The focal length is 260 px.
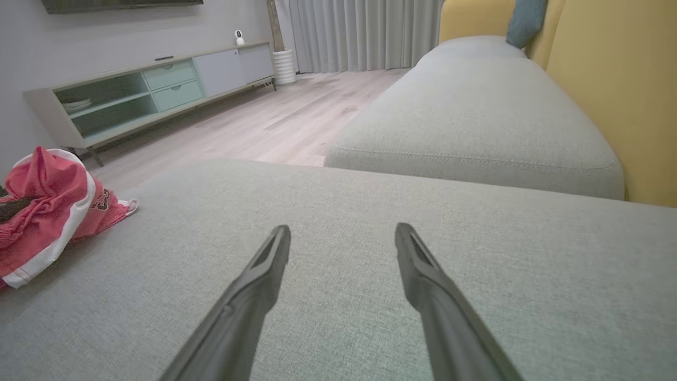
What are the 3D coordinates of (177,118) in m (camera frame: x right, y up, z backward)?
(-1.540, 0.887, -2.451)

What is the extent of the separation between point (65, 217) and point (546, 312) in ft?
1.51

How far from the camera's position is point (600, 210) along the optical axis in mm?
253

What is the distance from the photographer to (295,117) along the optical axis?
2.02 meters

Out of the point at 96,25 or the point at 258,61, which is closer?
the point at 96,25

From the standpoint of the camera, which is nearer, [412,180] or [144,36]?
[412,180]

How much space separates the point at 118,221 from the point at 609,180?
741 millimetres

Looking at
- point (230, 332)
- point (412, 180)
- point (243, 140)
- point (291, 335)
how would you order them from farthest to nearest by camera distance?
1. point (243, 140)
2. point (412, 180)
3. point (291, 335)
4. point (230, 332)

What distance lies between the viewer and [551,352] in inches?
5.79

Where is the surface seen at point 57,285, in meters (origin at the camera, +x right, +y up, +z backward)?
(-0.295, -0.077, -0.259)

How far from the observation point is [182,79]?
2024mm

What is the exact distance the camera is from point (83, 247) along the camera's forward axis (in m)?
0.31

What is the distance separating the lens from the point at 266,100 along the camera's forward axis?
2.67m

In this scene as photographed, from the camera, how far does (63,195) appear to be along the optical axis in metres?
0.28

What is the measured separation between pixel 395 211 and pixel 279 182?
0.612 ft

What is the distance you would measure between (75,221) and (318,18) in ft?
13.35

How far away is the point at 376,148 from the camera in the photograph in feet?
1.76
